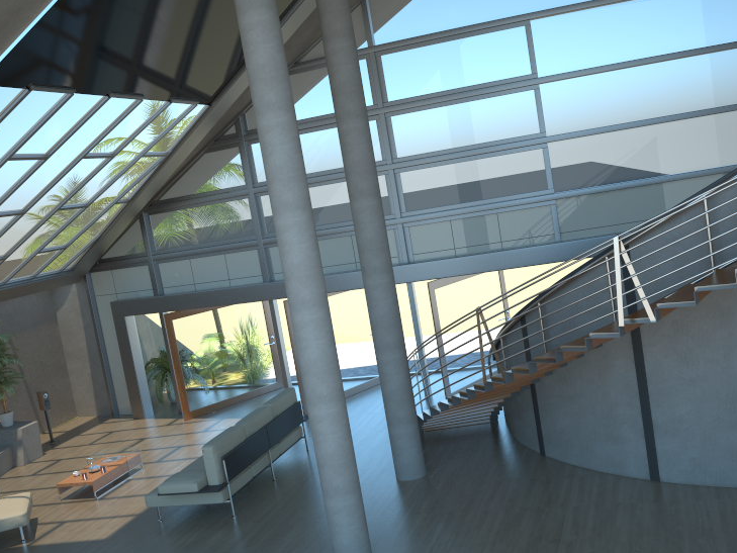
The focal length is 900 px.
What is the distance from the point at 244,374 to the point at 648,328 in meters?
9.55

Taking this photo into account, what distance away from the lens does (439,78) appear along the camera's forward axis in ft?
46.3

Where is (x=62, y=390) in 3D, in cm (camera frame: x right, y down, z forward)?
(-609, 227, 1784)

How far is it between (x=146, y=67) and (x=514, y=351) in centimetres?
579

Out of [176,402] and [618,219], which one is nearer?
[618,219]

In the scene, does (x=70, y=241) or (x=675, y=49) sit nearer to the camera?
(x=675, y=49)

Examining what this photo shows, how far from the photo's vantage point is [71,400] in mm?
18057

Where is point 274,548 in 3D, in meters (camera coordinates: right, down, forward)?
(-0.99, 2.87, 9.41)

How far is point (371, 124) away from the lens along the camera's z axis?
47.6 ft

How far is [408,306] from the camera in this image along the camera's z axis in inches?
1038

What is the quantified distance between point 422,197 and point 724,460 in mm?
6863

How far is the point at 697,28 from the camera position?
13.3 m

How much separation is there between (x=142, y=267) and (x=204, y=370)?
225cm

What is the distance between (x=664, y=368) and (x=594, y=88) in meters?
5.83

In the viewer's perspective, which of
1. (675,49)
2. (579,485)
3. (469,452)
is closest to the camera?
(579,485)

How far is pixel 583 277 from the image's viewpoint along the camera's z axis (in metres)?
9.70

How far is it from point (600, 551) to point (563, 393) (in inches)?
100

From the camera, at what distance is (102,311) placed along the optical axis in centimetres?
1741

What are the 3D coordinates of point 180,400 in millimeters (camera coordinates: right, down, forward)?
(-3388, 2242, 16137)

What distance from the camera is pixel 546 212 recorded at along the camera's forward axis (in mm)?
13974

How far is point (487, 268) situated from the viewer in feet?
46.0

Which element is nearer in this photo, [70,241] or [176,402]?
[70,241]

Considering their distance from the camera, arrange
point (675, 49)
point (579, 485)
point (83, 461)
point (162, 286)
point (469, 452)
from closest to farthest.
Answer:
point (579, 485) → point (469, 452) → point (675, 49) → point (83, 461) → point (162, 286)
